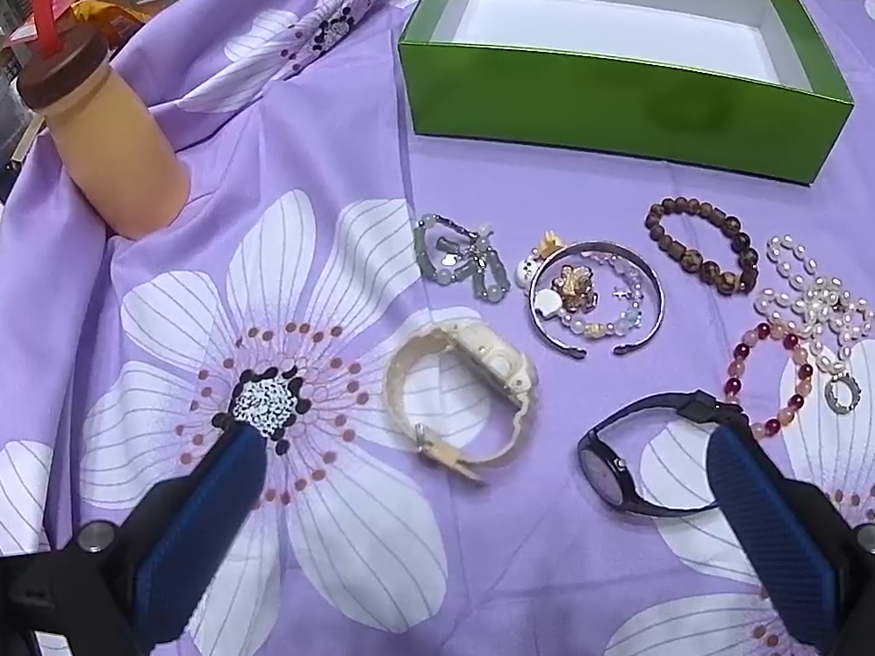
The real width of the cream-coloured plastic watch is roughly 2.7 inches.
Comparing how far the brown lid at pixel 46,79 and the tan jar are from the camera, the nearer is the brown lid.
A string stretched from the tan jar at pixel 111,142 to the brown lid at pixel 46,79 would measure 2.4 inches.
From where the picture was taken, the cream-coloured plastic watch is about 8.5 inches away.
